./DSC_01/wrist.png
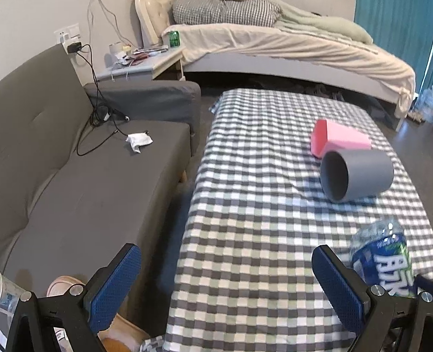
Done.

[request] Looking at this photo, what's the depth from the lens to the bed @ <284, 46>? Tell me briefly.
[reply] About 44.5 inches.
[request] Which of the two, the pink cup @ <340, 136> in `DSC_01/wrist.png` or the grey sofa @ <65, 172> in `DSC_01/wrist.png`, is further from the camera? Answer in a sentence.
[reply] I think the grey sofa.
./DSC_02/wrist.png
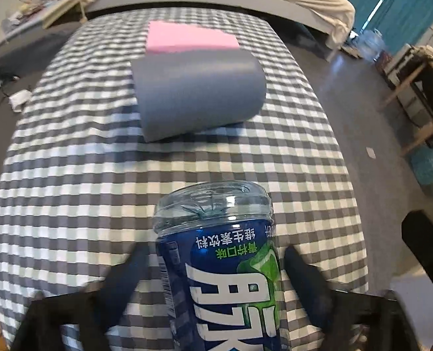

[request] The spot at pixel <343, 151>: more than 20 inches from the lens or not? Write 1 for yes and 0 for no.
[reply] 1
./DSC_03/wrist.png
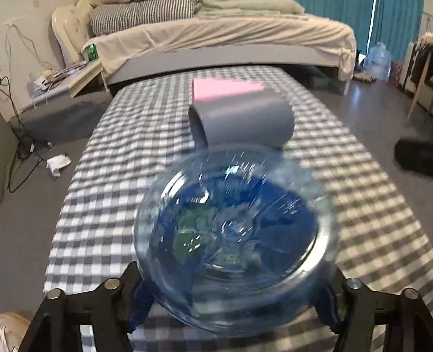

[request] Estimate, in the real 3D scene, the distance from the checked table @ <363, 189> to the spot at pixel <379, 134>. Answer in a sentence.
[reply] They're about 50.8 inches apart.
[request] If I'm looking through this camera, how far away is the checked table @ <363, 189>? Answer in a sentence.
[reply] It's roughly 7.7 inches from the lens.
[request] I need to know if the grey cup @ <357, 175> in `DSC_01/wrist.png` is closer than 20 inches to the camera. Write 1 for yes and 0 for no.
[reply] 1
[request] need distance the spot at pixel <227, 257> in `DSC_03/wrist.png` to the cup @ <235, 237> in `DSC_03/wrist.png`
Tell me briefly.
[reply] approx 0.3 inches
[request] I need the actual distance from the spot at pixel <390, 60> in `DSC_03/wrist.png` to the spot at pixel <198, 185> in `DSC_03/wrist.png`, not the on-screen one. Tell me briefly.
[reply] Around 115.8 inches.
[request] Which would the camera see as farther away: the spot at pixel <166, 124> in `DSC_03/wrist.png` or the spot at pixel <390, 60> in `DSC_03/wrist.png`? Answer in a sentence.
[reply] The spot at pixel <390, 60> in `DSC_03/wrist.png`, it's more distant.
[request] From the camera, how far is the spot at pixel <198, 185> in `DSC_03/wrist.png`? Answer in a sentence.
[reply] The depth is 3.8 inches.
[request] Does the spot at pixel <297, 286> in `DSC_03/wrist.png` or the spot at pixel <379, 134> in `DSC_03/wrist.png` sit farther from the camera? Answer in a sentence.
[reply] My answer is the spot at pixel <379, 134> in `DSC_03/wrist.png`.
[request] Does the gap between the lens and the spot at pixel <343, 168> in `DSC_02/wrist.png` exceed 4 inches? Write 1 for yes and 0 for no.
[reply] 1
